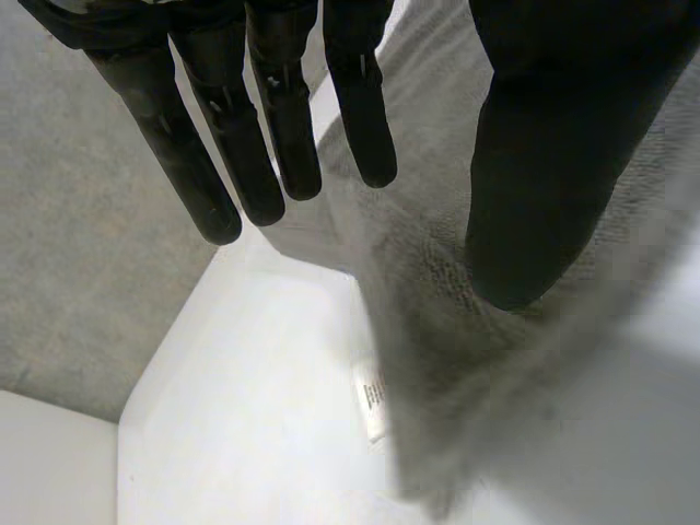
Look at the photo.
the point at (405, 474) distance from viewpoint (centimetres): 19.1
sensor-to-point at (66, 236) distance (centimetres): 58.0
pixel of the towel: (461, 361)
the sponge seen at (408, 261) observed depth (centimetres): Not in the image.
